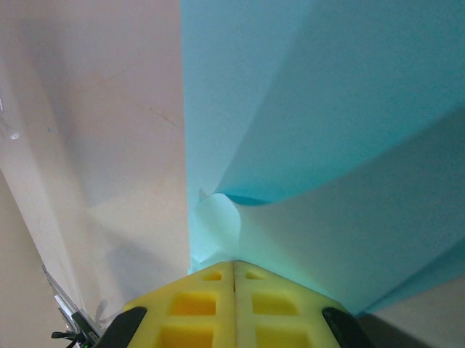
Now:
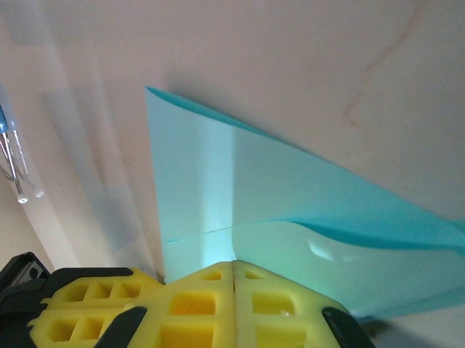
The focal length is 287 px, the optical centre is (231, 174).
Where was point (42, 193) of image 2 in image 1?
[18, 135]
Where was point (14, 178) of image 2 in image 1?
out of view
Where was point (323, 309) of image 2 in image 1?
on the gripper
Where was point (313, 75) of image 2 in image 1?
out of view
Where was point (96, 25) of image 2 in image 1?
out of view
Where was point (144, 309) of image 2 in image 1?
on the gripper
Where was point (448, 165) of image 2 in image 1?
out of view
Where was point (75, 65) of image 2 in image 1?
out of view
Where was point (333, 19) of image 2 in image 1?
out of view
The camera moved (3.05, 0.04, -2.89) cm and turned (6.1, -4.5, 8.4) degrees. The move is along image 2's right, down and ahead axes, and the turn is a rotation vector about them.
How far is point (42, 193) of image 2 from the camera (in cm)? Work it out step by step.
In image 1: (18, 135)
Lens distortion: small
With the camera's turn undone = (18, 135) rotated by (-6.1, 4.5, -8.4) degrees = (51, 195)
Parallax in x = 51 - 42 = 9 px, too small to triangulate
Depth by eye ≈ 32.0 cm
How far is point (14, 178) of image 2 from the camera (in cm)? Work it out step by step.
In image 1: out of view, so can't triangulate
Depth by eye ≈ 39.0 cm
